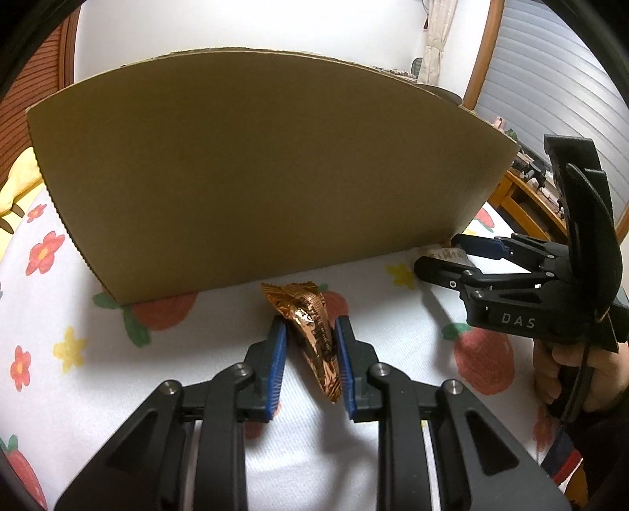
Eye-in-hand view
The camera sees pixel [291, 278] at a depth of 15.2 cm.
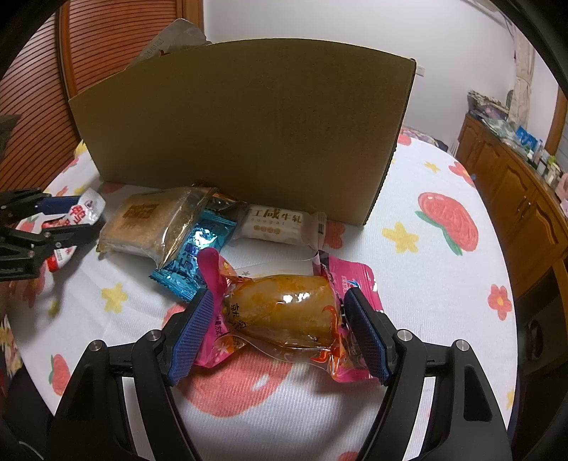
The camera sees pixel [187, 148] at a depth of 13.9 cm.
